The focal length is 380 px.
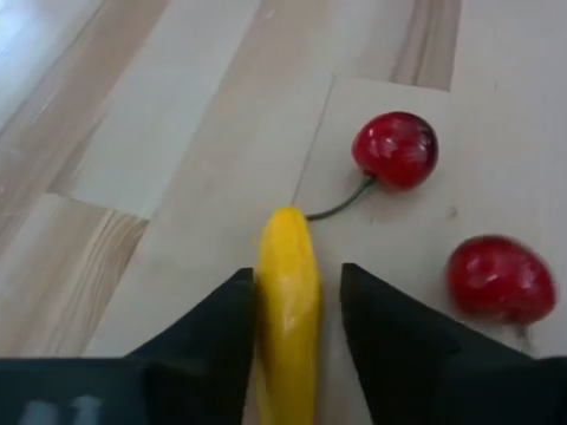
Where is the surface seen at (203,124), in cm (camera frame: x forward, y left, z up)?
(14.3, 3.0, 3.3)

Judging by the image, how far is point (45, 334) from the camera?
10.7 centimetres

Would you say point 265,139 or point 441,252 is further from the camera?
point 265,139

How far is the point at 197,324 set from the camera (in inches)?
2.74

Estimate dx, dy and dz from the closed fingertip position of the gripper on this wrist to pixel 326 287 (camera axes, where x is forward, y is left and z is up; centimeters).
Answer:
(0.1, -0.9, -0.1)

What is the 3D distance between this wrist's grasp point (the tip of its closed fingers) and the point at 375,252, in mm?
26

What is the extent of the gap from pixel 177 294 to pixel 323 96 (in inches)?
3.53

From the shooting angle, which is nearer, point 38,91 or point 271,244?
point 271,244

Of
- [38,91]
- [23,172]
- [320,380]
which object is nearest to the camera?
[320,380]

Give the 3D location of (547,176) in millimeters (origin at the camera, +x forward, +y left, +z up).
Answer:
(126, -83, 11)

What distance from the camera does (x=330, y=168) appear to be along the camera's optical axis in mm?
130

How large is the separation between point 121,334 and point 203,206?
4.7 centimetres

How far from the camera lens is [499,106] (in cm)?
14.0

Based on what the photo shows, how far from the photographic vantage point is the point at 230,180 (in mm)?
130

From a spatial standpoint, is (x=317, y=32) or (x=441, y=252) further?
(x=317, y=32)

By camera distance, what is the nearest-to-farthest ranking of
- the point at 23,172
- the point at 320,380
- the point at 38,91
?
the point at 320,380 < the point at 23,172 < the point at 38,91

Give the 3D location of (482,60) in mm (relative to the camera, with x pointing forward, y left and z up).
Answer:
(151, -76, 58)

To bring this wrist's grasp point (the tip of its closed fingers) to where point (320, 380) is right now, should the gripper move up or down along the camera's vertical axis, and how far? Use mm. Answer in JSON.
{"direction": "down", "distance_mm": 24}

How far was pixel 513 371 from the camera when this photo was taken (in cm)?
4.4

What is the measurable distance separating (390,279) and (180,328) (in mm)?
66

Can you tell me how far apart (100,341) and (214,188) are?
5.9cm

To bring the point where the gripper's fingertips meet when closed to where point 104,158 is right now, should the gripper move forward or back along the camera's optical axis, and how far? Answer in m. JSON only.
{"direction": "forward", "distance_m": 0.028}

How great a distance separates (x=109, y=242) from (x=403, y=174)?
9.4 cm

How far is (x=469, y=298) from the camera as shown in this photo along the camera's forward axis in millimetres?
98

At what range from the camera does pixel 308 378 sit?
8.9cm

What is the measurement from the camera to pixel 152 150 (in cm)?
13.8
